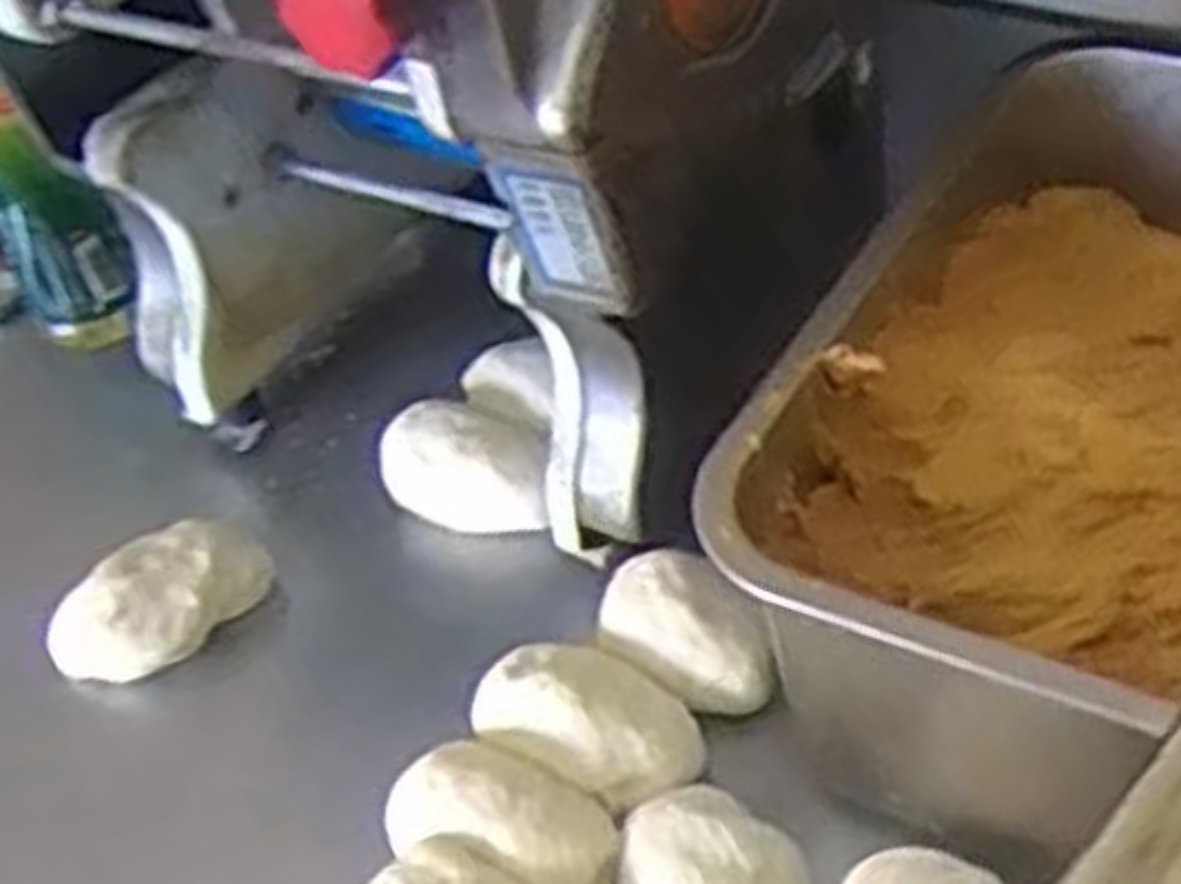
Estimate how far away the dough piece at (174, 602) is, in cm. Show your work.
Endpoints: (57, 671), (250, 536)
Actual span ~ 10.3 cm
Apparent span = sqrt((250 - 57)**2 + (671 - 536)**2) = 236 px
Focal length ~ 1660 px
Distance = focal length * actual span / apparent span = 1660 * 10.3 / 236 = 72.4 cm
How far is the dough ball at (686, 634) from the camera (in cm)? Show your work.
Endpoints: (613, 571), (774, 697)
Actual span ~ 8.3 cm
Apparent span = sqrt((774 - 613)**2 + (697 - 571)**2) = 204 px
Distance = focal length * actual span / apparent span = 1660 * 8.3 / 204 = 67.5 cm
